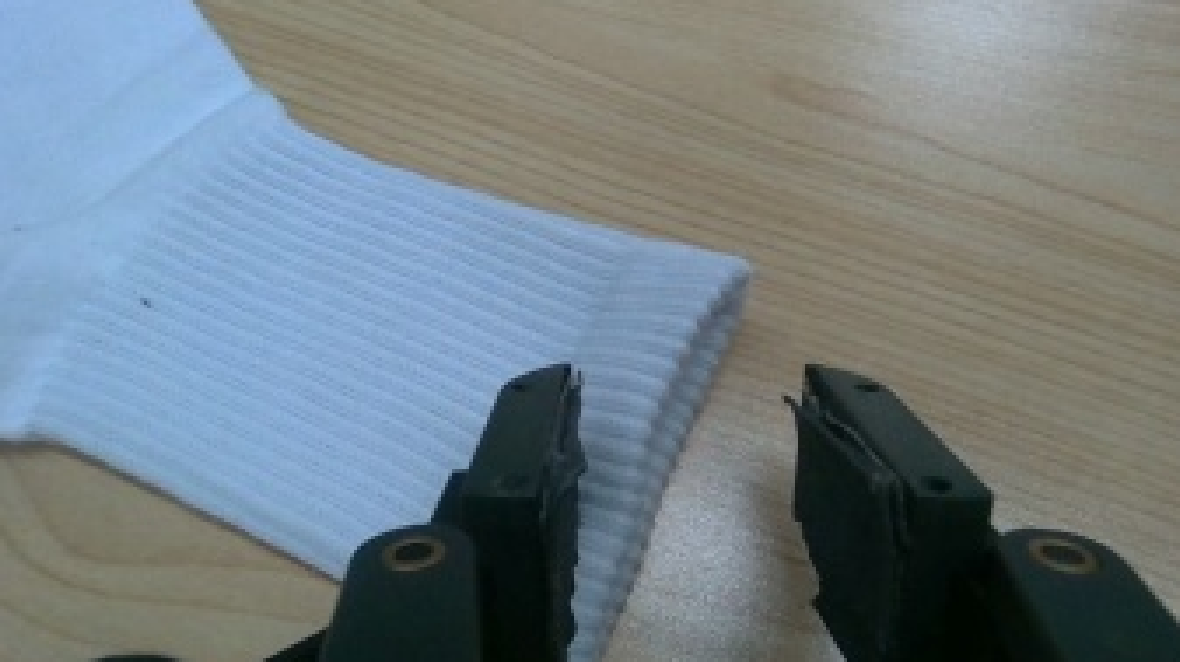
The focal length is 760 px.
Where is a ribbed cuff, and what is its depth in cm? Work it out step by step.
Pixel: (316, 316)
Edge pixels: (304, 559), (459, 191)
Size in the image = sqrt((459 - 304)**2 + (559 - 191)**2) = 399 px
Real size ~ 7.3 cm
Depth = focal length * real size / size in the image = 760 * 7.3 / 399 = 13.9 cm
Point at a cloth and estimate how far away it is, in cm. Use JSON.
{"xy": [197, 299], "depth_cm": 13.9}
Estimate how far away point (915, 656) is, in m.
0.073
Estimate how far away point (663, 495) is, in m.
0.122
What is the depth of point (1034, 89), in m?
0.154
